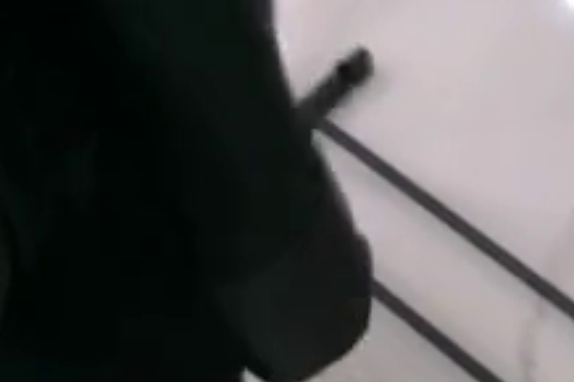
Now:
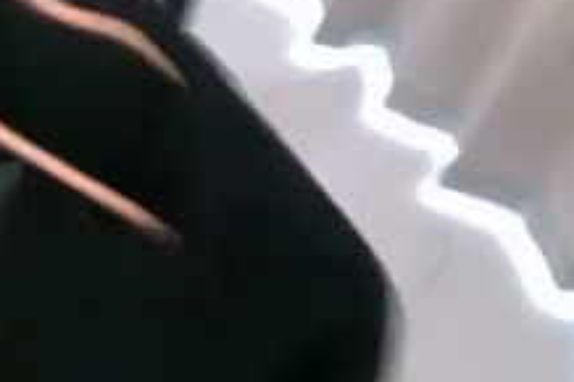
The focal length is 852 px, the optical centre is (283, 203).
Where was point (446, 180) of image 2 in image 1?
out of view
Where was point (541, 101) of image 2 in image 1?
out of view
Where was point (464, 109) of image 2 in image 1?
out of view
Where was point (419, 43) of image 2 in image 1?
out of view
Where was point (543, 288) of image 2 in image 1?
out of view
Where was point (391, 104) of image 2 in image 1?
out of view
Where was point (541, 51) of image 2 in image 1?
out of view
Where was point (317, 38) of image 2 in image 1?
out of view
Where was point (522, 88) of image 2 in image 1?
out of view
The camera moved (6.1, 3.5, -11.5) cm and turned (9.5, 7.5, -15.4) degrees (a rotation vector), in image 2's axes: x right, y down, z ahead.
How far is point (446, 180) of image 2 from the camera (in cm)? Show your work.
Match in image 1: out of view, so can't triangulate
Depth ≈ 145.8 cm
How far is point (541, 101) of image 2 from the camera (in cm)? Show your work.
Match in image 1: out of view, so can't triangulate
Depth ≈ 137.4 cm
